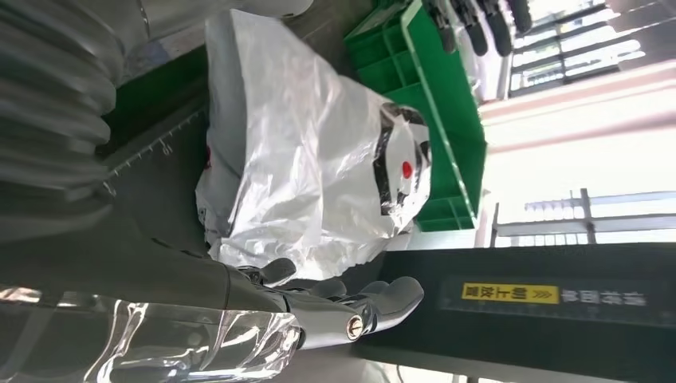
Which object, the surface at 125,107 or the surface at 433,121, has more distance to the camera? the surface at 433,121
The surface at 197,227 closer than 5 inches to the lens? nope
Tell me the distance from the camera to the surface at 301,364. 14.8 inches
Roughly how far is the surface at 301,364 from the surface at 433,121 in the actual scene? 14.8 inches
